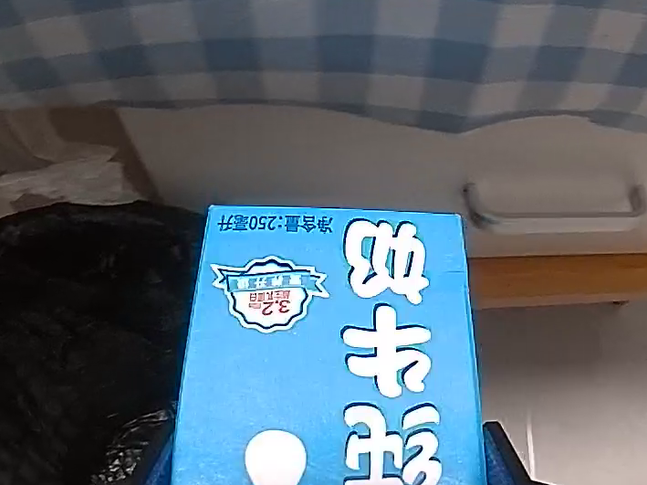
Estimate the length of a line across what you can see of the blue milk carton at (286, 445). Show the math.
Physical span: about 6.1 cm
Edge pixels: (174, 441), (481, 453)
Span in the image = sqrt((481 - 174)^2 + (453 - 441)^2) = 307 px
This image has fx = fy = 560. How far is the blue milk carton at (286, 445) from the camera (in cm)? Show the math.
Depth = focal length * physical span / span in the image = 560 * 6.1 / 307 = 11.1 cm
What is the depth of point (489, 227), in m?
0.266
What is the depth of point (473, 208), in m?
0.266
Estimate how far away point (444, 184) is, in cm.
26.5
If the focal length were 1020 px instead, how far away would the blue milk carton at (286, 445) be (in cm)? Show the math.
Depth = focal length * physical span / span in the image = 1020 * 6.1 / 307 = 20.3 cm
